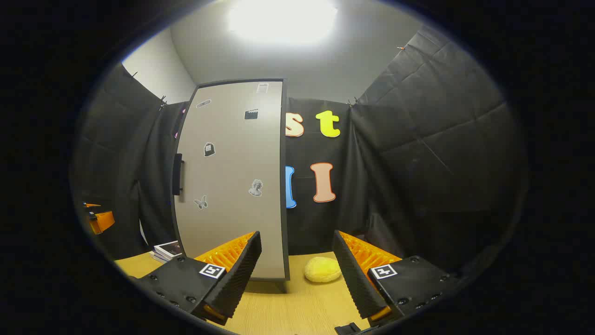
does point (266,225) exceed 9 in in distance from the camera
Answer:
Yes
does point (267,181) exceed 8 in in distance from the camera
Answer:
Yes
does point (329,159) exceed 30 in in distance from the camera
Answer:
Yes
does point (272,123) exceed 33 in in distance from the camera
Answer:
No
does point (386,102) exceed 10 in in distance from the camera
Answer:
Yes
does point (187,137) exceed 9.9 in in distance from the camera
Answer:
Yes
